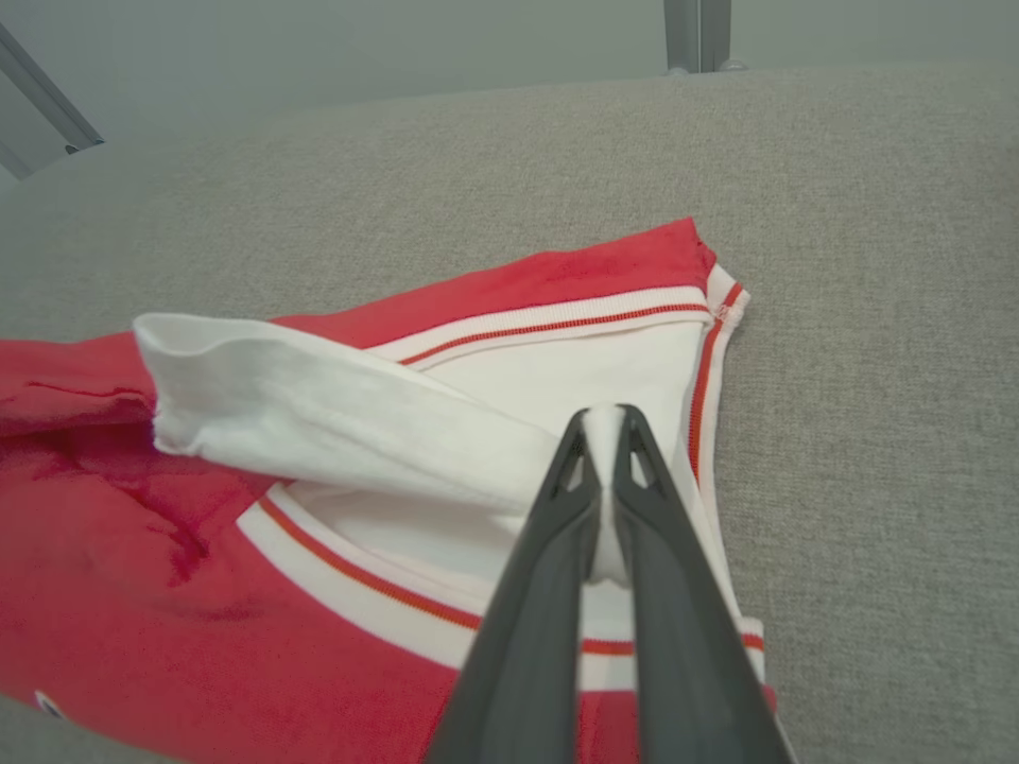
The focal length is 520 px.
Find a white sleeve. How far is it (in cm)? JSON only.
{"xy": [332, 423], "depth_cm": 14.0}
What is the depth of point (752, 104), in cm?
28.2
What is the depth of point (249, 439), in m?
0.149
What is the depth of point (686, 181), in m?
0.240
